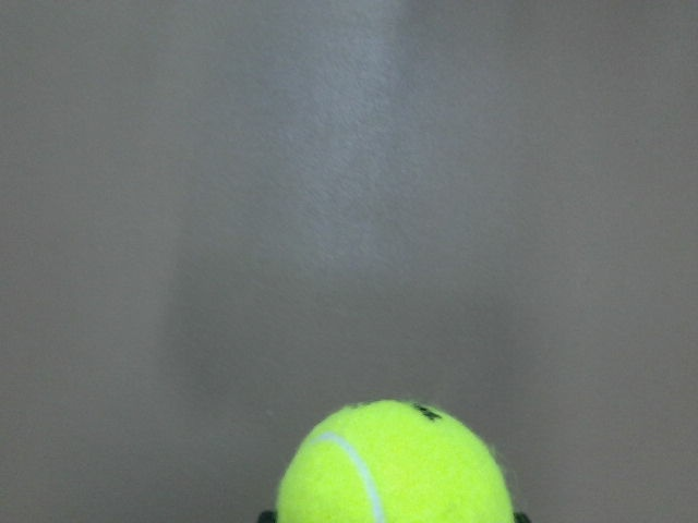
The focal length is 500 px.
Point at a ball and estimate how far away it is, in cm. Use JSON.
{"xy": [386, 460], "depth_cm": 13.1}
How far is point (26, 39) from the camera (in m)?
0.270
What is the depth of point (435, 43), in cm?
28.3
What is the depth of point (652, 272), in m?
0.261
